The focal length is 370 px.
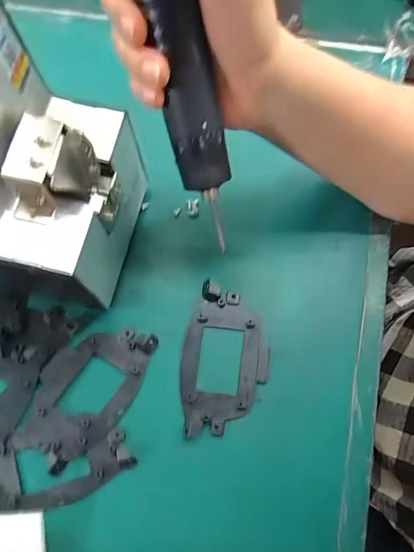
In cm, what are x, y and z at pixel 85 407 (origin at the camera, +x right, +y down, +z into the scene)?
(-9.6, 11.0, 28.0)

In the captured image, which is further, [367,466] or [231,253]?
[231,253]

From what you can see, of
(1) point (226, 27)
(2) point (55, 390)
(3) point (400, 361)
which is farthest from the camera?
(3) point (400, 361)

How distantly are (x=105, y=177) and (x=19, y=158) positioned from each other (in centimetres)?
5.4

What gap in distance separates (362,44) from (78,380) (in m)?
0.42

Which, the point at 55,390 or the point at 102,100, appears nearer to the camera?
the point at 55,390

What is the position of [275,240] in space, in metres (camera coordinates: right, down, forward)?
(0.062, -0.022, 0.343)

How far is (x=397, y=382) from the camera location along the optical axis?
38.2 cm

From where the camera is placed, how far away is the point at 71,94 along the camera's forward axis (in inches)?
18.55

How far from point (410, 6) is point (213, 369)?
1.364 feet

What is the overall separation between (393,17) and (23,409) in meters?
0.51

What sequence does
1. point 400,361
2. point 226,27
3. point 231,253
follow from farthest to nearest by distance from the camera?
point 400,361 > point 231,253 > point 226,27

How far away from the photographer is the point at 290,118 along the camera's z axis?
268 mm

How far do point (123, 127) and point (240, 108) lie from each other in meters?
0.09

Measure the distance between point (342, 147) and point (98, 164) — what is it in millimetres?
169

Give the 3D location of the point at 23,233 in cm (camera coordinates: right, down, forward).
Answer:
(-11.8, -2.0, 25.7)

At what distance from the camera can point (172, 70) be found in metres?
0.24

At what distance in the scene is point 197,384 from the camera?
0.944ft

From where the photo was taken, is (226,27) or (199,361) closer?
(226,27)

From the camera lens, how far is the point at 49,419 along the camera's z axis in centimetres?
27.7

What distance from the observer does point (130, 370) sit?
0.29 metres

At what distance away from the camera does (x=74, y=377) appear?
0.29m

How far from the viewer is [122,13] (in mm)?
231
